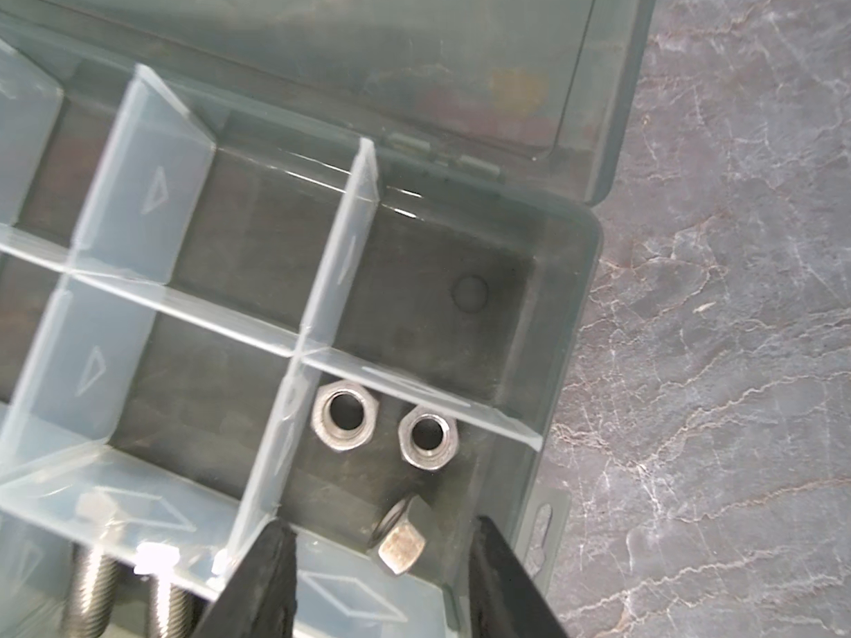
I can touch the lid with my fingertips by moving 26 mm to the right, 94 mm up and 164 mm forward.
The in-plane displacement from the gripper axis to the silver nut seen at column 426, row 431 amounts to 19 mm to the right and 40 mm down.
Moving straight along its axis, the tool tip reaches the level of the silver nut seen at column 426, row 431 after 75 mm.
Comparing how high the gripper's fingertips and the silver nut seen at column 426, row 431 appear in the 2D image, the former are lower.
